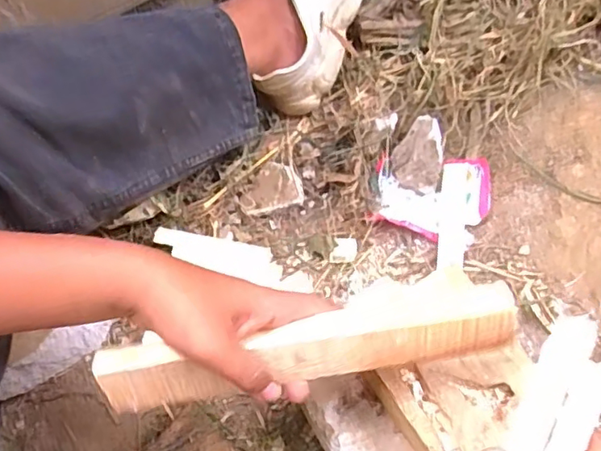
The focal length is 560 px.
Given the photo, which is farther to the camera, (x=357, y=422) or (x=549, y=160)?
(x=549, y=160)

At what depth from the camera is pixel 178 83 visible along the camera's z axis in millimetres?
576

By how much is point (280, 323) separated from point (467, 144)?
41.1 centimetres

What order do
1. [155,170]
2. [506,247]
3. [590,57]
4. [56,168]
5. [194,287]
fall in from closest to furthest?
1. [194,287]
2. [56,168]
3. [155,170]
4. [506,247]
5. [590,57]

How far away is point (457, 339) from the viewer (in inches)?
15.49

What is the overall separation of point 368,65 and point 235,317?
0.419 metres

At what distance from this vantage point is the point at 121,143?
0.533 metres

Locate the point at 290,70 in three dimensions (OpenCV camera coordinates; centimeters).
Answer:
(-1.2, -17.5, 65.2)

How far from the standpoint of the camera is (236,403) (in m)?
0.602

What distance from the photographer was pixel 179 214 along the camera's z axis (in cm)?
63.8

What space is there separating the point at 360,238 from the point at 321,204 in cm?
6.4

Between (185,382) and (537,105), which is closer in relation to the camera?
(185,382)

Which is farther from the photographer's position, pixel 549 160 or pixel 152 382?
pixel 549 160

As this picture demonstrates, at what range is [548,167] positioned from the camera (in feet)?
2.156

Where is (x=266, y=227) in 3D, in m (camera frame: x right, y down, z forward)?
(-0.040, 0.002, 0.663)

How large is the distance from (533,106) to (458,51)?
0.113 metres

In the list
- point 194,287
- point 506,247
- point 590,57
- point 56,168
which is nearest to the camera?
point 194,287

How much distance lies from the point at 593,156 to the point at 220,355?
50.7 centimetres

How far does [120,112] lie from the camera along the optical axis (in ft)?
1.712

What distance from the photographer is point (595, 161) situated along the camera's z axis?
0.644 meters

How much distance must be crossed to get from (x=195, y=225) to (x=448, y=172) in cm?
30.8

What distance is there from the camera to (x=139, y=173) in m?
0.555

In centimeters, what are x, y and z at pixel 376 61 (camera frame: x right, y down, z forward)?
(9.1, -19.7, 69.2)
